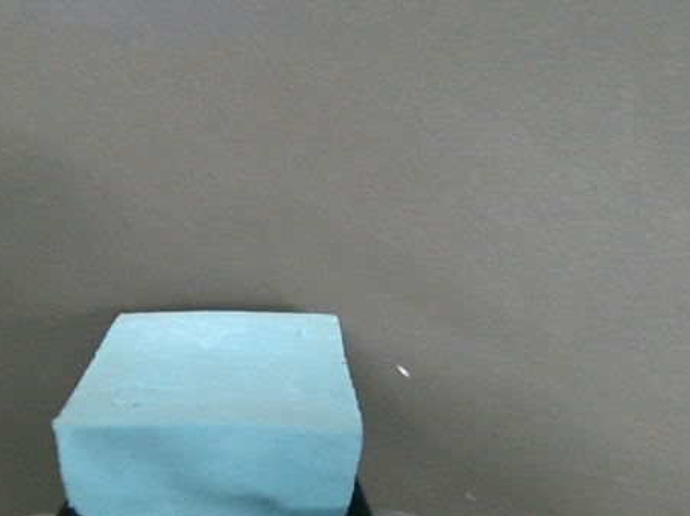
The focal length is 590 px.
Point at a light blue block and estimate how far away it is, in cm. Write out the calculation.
Location: (207, 430)
Edge pixels: (63, 477), (353, 477)
Apparent size = 353 - 63 = 290 px
Real size ≈ 5.8 cm
Distance = focal length × real size / apparent size = 590 × 5.8 / 290 = 11.8 cm
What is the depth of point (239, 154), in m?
0.169
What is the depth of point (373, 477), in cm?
18.9
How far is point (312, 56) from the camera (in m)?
0.164
